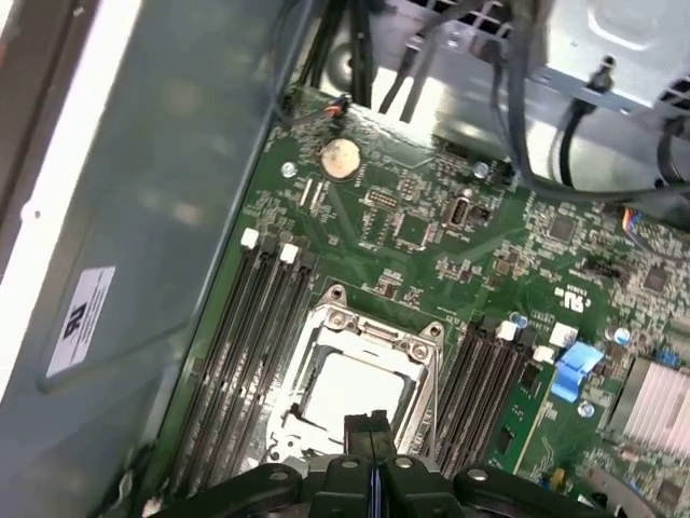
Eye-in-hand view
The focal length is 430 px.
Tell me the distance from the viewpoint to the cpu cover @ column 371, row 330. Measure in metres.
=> The camera is separated from the cpu cover @ column 371, row 330 by 0.222 metres.
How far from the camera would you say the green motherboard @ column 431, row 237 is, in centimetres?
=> From where the picture was taken, the green motherboard @ column 431, row 237 is about 22.6 centimetres away.
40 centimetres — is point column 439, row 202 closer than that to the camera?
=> yes
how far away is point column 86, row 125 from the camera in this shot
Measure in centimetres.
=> Point column 86, row 125 sits 7.5 centimetres from the camera.
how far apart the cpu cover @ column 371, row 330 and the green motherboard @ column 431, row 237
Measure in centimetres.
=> The distance from the cpu cover @ column 371, row 330 to the green motherboard @ column 431, row 237 is 5.8 centimetres.
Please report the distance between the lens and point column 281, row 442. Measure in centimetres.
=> The z-distance from the camera to point column 281, row 442 is 22.5 centimetres.
